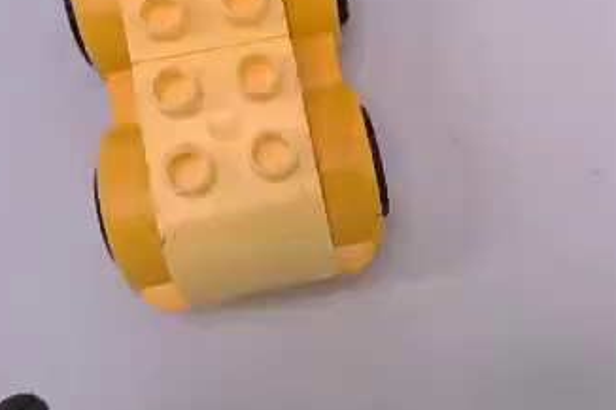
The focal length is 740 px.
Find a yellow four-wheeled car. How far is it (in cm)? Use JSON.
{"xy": [227, 78], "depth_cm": 14.6}
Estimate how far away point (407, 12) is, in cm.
19.2
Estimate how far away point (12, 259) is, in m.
0.17
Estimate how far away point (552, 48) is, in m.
0.19
